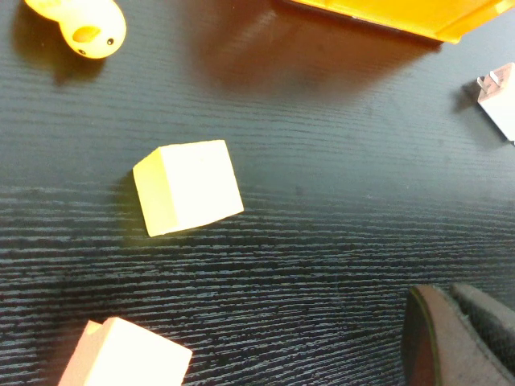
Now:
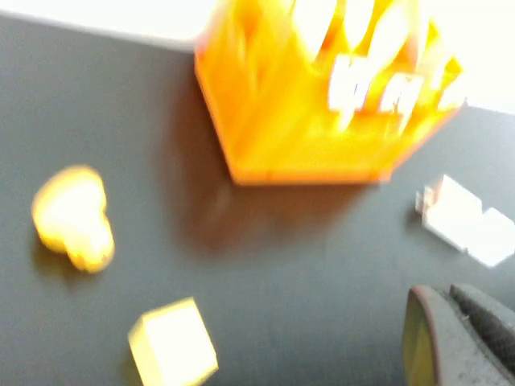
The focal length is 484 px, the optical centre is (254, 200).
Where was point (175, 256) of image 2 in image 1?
[202, 78]
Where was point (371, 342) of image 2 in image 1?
[400, 224]
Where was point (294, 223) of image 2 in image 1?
[345, 71]
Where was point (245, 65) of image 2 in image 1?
out of view
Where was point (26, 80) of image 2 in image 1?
out of view
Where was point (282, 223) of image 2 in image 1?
[331, 67]
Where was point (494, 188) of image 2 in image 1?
out of view
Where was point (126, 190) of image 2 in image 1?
out of view
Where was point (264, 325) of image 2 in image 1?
[292, 183]
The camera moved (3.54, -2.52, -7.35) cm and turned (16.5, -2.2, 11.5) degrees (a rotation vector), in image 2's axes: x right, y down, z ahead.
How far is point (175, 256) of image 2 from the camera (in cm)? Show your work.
Same point in image 1: (202, 78)
Lens distortion: small
Corrected for the turn = (202, 78) rotated by (-16.5, 2.2, -11.5) degrees = (213, 230)
Shift in x = 213 - 175 = 38 px
Pixels from centre = 213 - 254 = -41 px
Depth = (focal length * move right - pixels from centre * move ahead) / shift = (484 * 3.54 - (-41) * (-7.35)) / 38 = (1713.36 - 301.35) / 38 = 1412.01 / 38 = 37.2 cm
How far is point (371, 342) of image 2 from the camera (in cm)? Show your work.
Same point in image 1: (400, 224)
Lens distortion: small
Corrected for the turn = (400, 224) rotated by (-16.5, 2.2, -11.5) degrees = (445, 336)
Shift in x = 445 - 371 = 74 px
Pixels from centre = 445 - 254 = 191 px
Depth = (focal length * move right - pixels from centre * move ahead) / shift = (484 * 3.54 - 191 * (-7.35)) / 74 = (1713.36 - (-1403.85)) / 74 = 3117.21 / 74 = 42.1 cm
